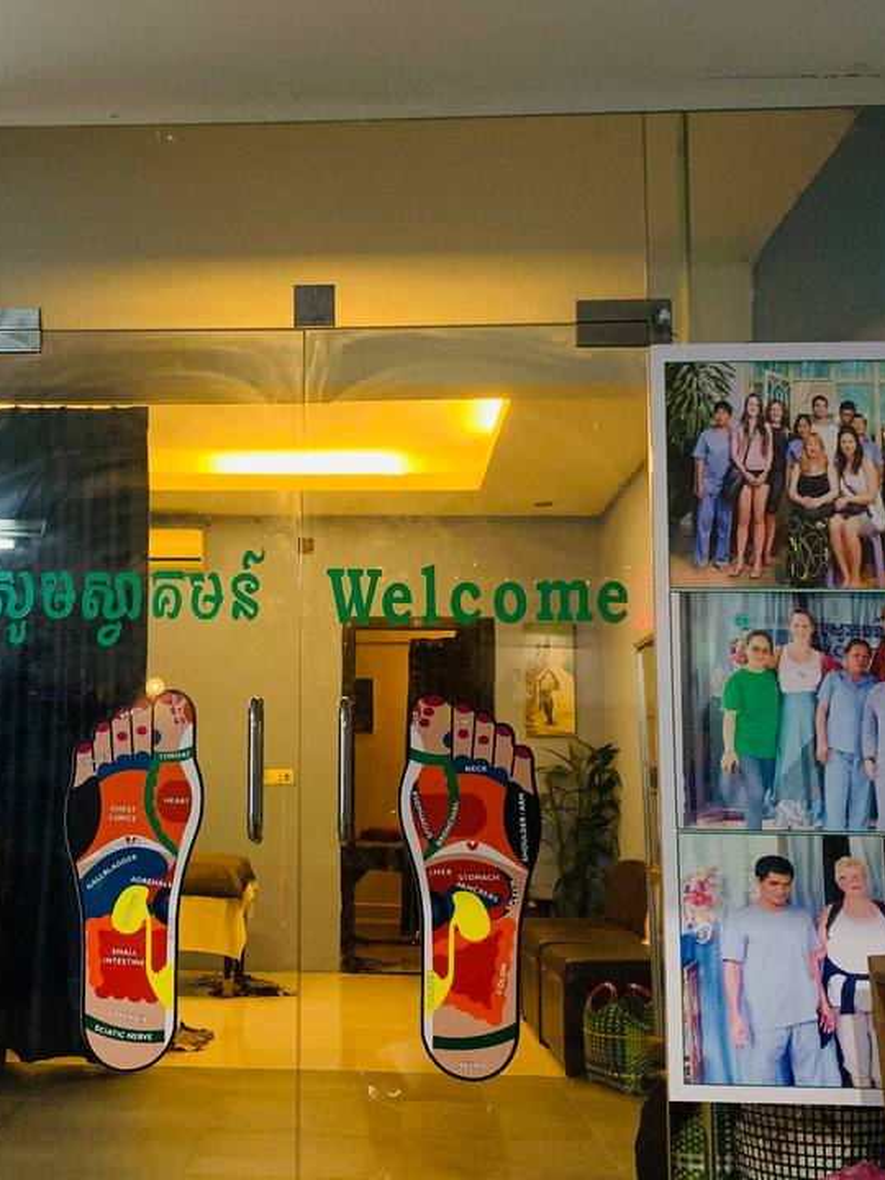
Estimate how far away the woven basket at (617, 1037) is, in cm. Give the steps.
Opposite edges: (629, 983), (623, 1092)
Real size ≈ 23.7 cm
Size in pixels = √((629 − 623)² + (1092 − 983)²) = 109 px
Focal length ≈ 1410 px
Distance from the camera = focal length × real size ÷ size in pixels = 1410 × 23.7 ÷ 109 = 306.6 cm
